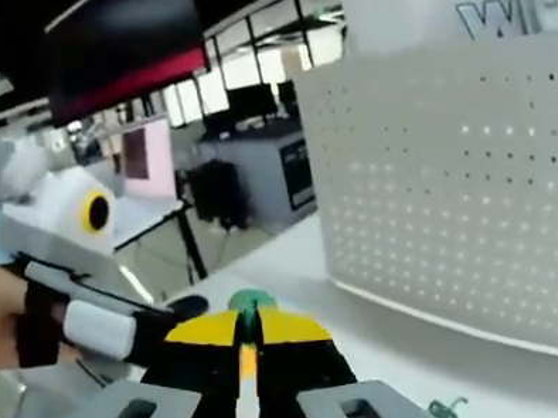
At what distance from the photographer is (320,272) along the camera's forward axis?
1.910 feet

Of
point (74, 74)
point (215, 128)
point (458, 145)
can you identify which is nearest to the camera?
point (458, 145)

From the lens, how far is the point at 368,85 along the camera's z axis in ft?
1.082

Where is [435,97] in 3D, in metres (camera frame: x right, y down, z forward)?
(0.171, -0.113, 0.275)

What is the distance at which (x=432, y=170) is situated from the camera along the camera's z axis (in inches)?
12.45

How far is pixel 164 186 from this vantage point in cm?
77.3

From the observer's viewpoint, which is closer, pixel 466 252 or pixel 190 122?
pixel 466 252

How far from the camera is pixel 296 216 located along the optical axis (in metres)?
2.684

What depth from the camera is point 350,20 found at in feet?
7.716

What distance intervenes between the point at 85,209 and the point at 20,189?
4.5cm

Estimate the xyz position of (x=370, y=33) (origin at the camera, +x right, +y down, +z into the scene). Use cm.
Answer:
(87.1, -154.4, 229.1)

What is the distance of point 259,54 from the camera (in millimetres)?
4247

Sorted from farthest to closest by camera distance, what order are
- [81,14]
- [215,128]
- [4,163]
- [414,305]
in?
[215,128]
[81,14]
[414,305]
[4,163]

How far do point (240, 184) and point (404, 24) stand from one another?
2.107 meters

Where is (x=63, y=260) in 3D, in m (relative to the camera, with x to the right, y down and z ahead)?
(-0.120, 0.033, 0.137)

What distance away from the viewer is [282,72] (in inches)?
161.75

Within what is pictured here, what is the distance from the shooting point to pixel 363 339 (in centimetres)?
40.4

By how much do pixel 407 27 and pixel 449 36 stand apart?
0.417 metres

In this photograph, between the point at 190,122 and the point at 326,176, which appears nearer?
the point at 326,176

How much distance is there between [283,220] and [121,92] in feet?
7.008

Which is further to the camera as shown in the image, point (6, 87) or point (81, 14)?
point (6, 87)

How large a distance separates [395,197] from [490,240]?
139 mm

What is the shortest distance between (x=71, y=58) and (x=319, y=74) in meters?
0.737
